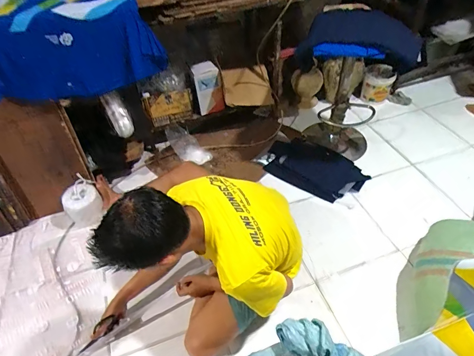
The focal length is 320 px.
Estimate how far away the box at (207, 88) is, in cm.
175.6
